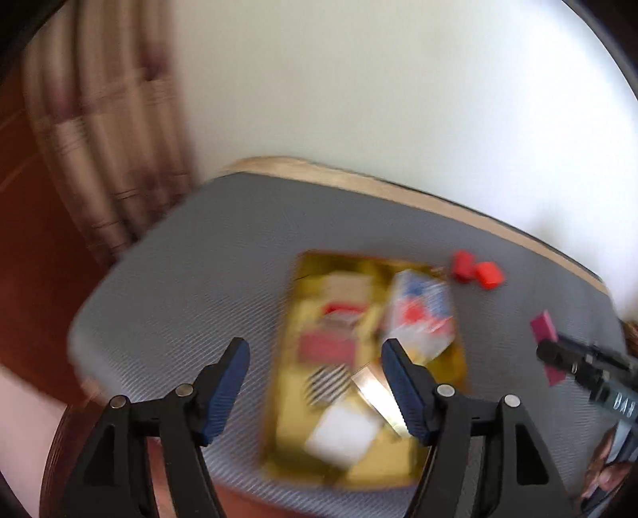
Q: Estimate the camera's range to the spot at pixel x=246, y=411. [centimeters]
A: Around 21.1 centimeters.
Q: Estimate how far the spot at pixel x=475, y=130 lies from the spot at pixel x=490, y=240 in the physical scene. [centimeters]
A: That's roughly 23.9 centimeters.
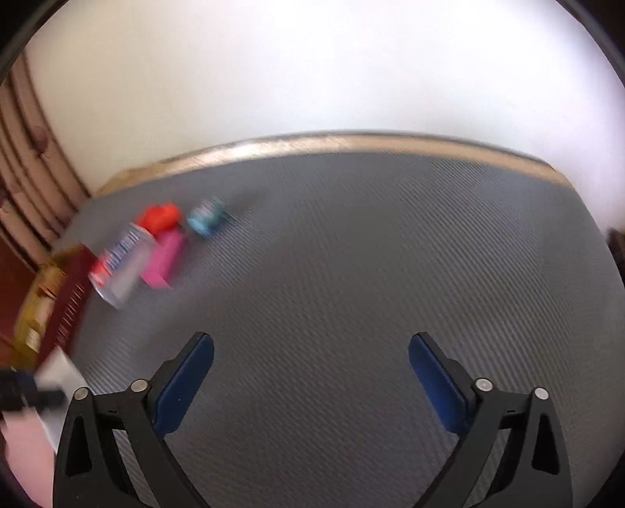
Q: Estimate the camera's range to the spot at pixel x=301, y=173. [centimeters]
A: Around 28.2 centimeters.
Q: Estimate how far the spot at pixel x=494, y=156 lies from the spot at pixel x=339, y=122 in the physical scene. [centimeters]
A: That's roughly 25.9 centimeters.
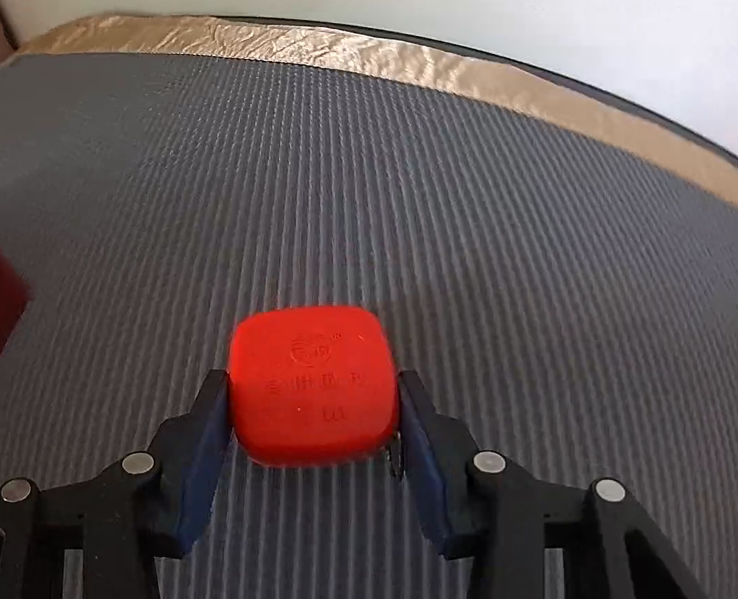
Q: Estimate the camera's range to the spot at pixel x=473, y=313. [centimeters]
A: Around 15.0 centimeters.
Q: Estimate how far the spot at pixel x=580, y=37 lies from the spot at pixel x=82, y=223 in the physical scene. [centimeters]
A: That's roughly 34.6 centimeters.
